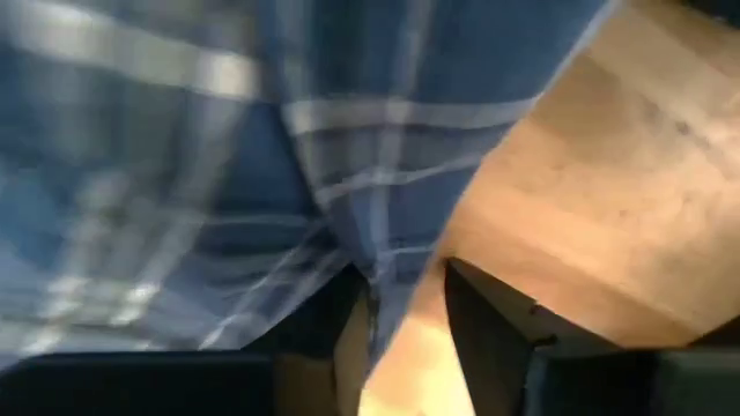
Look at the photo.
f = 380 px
[request] Quick one: depth of the spot at pixel (78, 127)?
A) 0.158 meters
B) 0.050 meters
C) 0.089 meters
D) 0.028 meters
[reply] C
[request] Distance of the spot at pixel (527, 82) from camera < 0.04 meters?
A) Yes
B) No
[reply] B
[request] Estimate the distance from the camera to the spot at pixel (374, 140).
A) 0.148 meters
B) 0.090 meters
C) 0.054 meters
[reply] B
[request] Okay, the spot at pixel (707, 294) versus the spot at pixel (439, 94): which one's closer to the camera?
A) the spot at pixel (439, 94)
B) the spot at pixel (707, 294)
[reply] A
[request] the depth at the spot at pixel (37, 130)?
A) 0.089 meters
B) 0.171 meters
[reply] A
[request] I need to know if the spot at pixel (722, 246) is closer than 0.22 meters to the camera.
A) Yes
B) No
[reply] A
